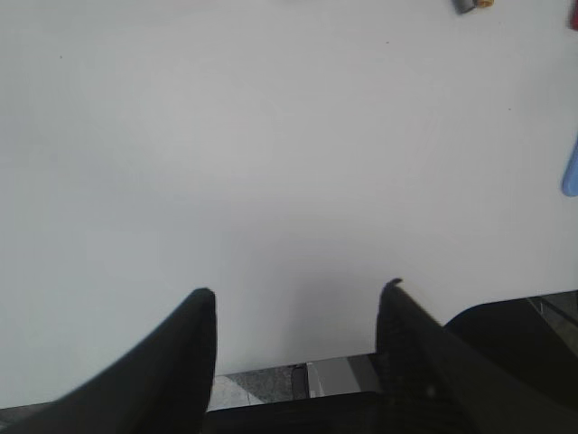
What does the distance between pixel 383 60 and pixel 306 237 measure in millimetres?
137

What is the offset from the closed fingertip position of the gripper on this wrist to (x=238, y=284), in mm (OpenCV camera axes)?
(-39, 27, 201)

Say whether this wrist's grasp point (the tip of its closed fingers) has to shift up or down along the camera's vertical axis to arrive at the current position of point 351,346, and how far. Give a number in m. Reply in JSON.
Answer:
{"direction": "down", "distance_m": 0.074}

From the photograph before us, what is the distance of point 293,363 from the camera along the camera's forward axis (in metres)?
0.328

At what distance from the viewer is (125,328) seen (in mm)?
320

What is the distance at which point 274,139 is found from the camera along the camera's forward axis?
31.5cm

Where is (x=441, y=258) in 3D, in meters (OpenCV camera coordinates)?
(0.112, 0.041, 0.327)

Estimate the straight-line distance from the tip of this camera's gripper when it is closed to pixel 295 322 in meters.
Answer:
0.212

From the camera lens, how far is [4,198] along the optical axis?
0.308 m

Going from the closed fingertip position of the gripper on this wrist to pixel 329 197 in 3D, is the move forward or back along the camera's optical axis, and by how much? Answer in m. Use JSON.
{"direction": "forward", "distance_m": 0.199}

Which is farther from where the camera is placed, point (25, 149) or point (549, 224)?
point (549, 224)

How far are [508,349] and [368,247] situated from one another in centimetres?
17.5

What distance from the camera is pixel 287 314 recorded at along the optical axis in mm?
325

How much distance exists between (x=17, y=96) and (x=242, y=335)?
0.226 metres

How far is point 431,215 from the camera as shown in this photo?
0.325 meters

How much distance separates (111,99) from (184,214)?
0.093 meters

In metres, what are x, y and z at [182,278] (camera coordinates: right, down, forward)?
(-0.076, 0.054, 0.319)

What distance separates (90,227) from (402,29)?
0.259 m

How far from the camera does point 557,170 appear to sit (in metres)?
0.328

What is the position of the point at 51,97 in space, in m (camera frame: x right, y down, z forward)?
(-0.161, -0.072, 0.305)

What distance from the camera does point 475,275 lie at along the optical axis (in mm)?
330

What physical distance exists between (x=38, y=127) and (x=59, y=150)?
21 millimetres

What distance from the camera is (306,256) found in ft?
1.057
